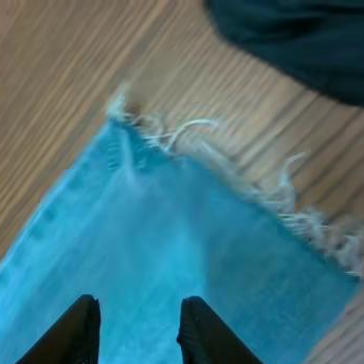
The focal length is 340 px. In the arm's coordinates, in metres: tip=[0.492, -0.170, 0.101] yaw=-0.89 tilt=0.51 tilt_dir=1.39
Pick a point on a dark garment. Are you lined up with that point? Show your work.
Dark garment: pixel (353, 53)
Spot straight below the gripper: (202, 242)
Error right in the picture ≈ 0.068 m
Error up in the picture ≈ 0.093 m
Picture right, in the arm's axes = (cos(yaw), sin(yaw)) = (cos(-0.89), sin(-0.89)) = (0.629, -0.777)
Picture up, in the arm's axes = (-sin(yaw), cos(yaw)) = (0.777, 0.629)
Move = error right × picture right + error up × picture up = 0.068 × (0.629, -0.777) + 0.093 × (0.777, 0.629) = (0.115, 0.006) m
Goal = tip + move = (0.492, -0.170) + (0.115, 0.006) = (0.607, -0.164) m
Length of the move = √(0.115² + 0.006²) = 0.115 m
Lined up (within 0.02 m)? 0.115 ≥ 0.02, so no
